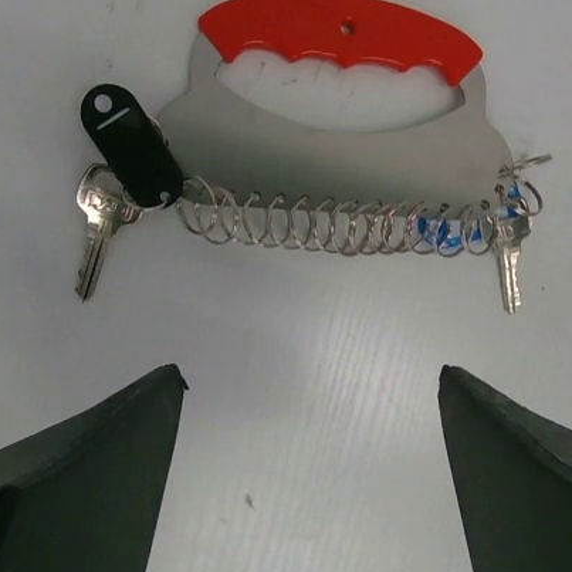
Would lifting the black-tagged key near <122, 173> straight up in the picture leave it on the left side of the image? -> yes
After turning the image 90 degrees clockwise, is the bare key near <508, 256> below or above the black-tagged key near <122, 173>? -> below
